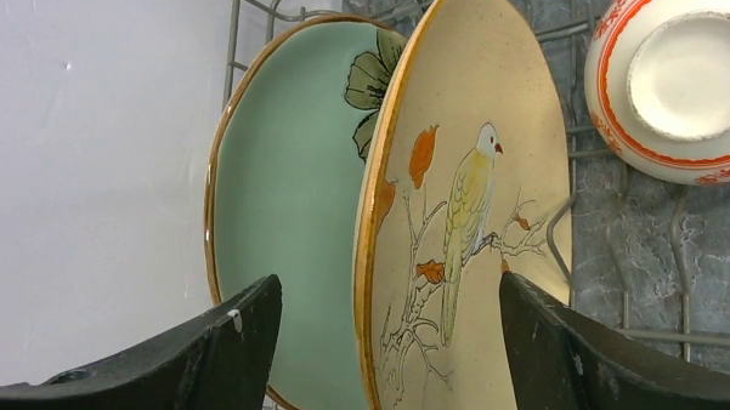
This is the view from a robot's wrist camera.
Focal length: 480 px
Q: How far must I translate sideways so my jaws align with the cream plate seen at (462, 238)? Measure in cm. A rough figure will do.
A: 3 cm to the right.
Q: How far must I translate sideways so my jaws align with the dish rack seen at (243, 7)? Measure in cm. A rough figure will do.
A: 12 cm to the left.
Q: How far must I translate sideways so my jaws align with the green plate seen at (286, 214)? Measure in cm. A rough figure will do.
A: 5 cm to the left.
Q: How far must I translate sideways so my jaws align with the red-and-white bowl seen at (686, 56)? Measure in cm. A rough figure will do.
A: 12 cm to the right.
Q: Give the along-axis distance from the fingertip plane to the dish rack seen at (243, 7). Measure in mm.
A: 303 mm.
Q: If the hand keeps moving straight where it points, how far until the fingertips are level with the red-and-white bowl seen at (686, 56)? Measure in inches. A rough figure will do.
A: 4 in.
